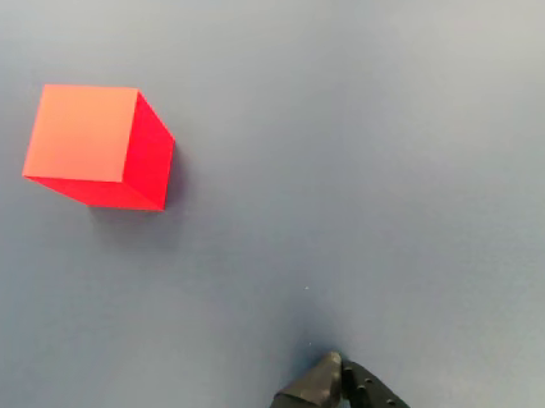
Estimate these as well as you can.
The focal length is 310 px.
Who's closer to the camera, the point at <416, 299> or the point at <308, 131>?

the point at <416, 299>

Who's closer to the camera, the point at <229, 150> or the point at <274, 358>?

the point at <274, 358>

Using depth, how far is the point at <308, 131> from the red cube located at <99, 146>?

9.3 centimetres

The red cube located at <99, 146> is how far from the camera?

12.7 centimetres

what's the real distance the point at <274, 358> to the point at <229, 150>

10.1 centimetres

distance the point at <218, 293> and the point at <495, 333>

12.3 centimetres

